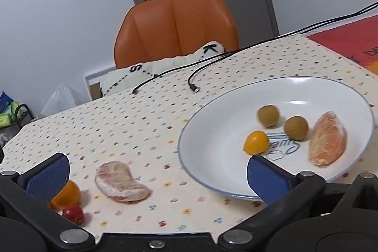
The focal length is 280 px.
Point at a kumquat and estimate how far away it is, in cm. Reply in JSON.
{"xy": [257, 142], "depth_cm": 26.9}
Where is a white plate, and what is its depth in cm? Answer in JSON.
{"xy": [208, 130], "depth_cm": 32.1}
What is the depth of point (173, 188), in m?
0.282
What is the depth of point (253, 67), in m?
0.492
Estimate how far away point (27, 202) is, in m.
0.069
